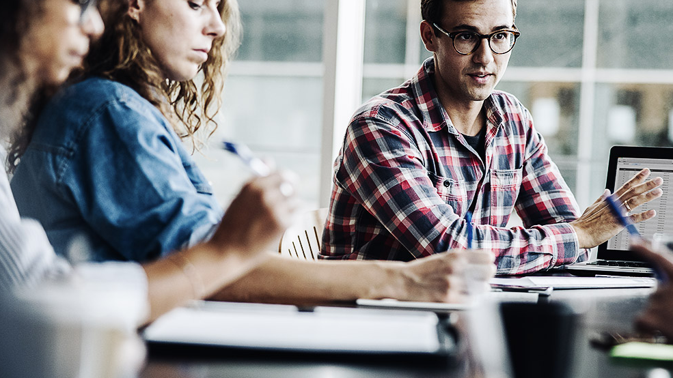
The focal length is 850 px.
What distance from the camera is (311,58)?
14.3 ft

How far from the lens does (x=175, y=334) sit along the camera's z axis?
1.09m

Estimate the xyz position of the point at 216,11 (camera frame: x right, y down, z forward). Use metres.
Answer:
(-0.25, -0.37, 1.77)

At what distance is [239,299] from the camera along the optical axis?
149 cm

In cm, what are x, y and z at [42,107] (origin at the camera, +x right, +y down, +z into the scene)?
(-52, -14, 151)

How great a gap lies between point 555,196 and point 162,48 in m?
1.23

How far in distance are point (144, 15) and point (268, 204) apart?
69 cm

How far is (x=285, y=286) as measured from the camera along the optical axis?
4.77ft

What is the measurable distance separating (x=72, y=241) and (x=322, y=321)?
0.48 meters

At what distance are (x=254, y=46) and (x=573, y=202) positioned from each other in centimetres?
249

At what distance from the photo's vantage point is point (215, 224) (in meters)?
1.41

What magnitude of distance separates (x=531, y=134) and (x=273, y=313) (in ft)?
4.53

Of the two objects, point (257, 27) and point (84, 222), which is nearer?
point (84, 222)

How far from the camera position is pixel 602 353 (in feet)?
3.52

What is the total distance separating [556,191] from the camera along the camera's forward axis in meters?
2.39

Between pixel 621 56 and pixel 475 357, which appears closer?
pixel 475 357

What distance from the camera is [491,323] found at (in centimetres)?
123

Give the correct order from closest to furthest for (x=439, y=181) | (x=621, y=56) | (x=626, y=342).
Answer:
(x=626, y=342)
(x=439, y=181)
(x=621, y=56)

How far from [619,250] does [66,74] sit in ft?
4.93

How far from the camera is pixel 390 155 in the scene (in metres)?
2.06

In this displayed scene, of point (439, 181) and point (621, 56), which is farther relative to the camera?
point (621, 56)

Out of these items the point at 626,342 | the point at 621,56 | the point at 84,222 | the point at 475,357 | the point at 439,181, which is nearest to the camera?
the point at 475,357

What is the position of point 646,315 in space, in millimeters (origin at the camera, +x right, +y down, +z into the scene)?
(396, 162, 1076)
